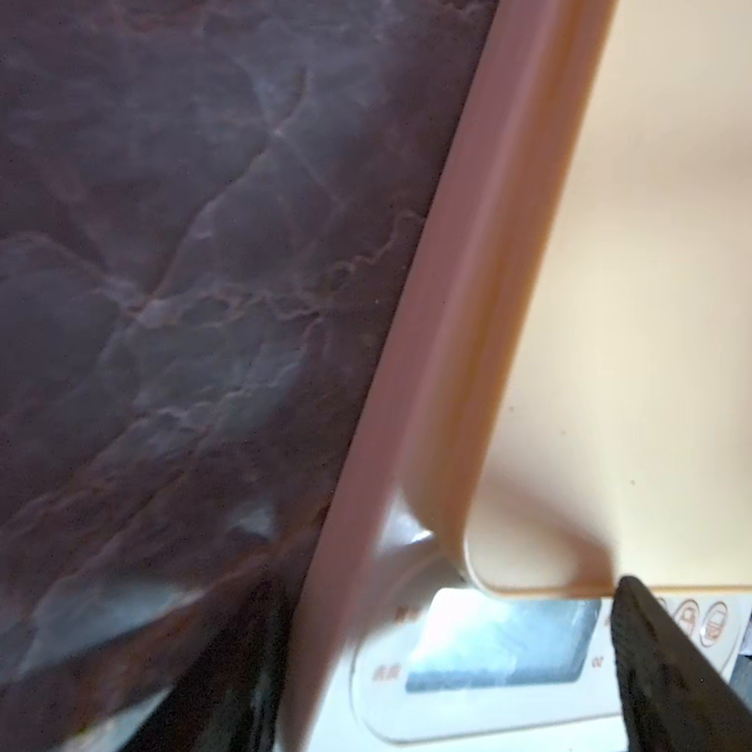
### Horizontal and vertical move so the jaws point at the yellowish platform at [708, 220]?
4.9 cm to the right, then 6.0 cm up.

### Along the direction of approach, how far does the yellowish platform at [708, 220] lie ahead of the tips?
3.2 cm.

